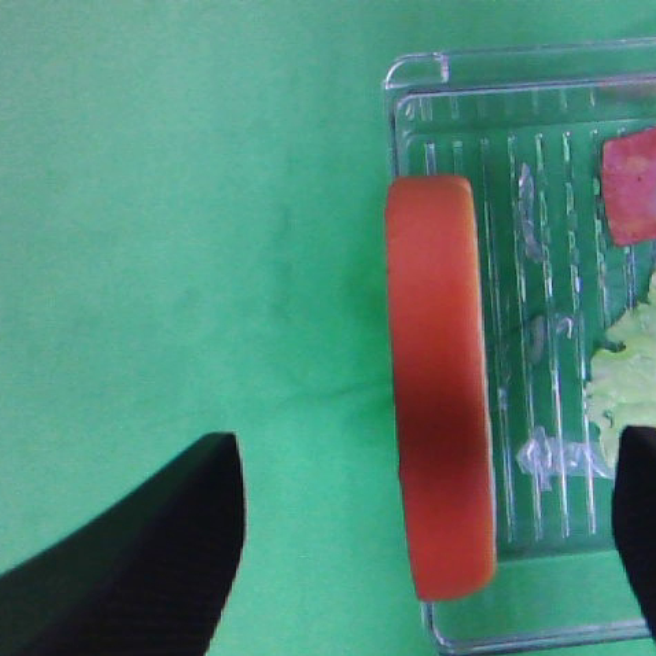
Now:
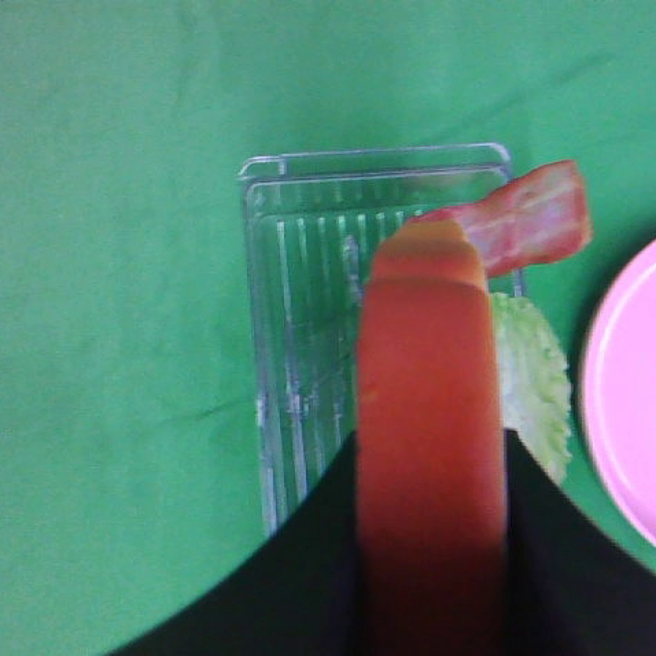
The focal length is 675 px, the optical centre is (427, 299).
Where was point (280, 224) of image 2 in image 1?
[431, 146]
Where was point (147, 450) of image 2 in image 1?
[264, 432]
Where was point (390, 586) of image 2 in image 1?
moved
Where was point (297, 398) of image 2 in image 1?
hidden
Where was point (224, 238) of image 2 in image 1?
[360, 163]
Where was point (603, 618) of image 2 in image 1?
on the gripper
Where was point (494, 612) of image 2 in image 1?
moved
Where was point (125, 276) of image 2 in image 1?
[236, 211]
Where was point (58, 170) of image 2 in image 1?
[148, 65]
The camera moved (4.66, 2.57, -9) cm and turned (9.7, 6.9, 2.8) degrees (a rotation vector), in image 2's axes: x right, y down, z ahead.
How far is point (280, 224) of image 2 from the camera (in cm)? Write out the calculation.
Match in image 1: (431, 146)
Lens distortion: small
Corrected for the turn = (431, 146) rotated by (-9.7, -6.9, -2.8) degrees = (345, 264)
Shift in x = 345 − 280 = 65 px
Pixels from centre = 345 − 427 = -82 px
Depth = (focal length × move right − pixels from centre × move ahead) / shift = (675 × 4.66 − (-82) × (-9)) / 65 = (3145.5 − 738) / 65 = 2407.5 / 65 = 37.0 cm
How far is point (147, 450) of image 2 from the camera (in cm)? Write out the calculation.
Match in image 1: (264, 432)
Lens distortion: small
Corrected for the turn = (264, 432) rotated by (-9.7, -6.9, -2.8) degrees = (174, 575)
Shift in y = 575 − 450 = 125 px
Pixels from centre = 575 − 299 = 276 px
Depth = (focal length × move down − pixels from centre × move ahead) / shift = (675 × 2.57 − 276 × (-9)) / 125 = (1734.75 − (-2484)) / 125 = 4218.75 / 125 = 33.8 cm
